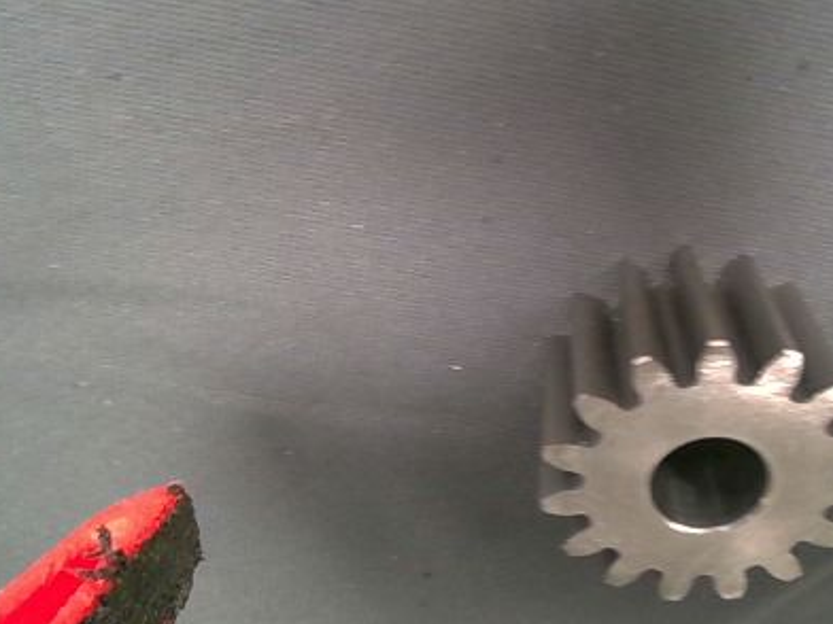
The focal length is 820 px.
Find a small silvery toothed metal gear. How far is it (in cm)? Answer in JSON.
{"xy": [702, 427], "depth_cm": 9.4}
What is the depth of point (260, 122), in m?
0.100
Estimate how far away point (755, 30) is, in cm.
9.5
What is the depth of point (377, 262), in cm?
11.0
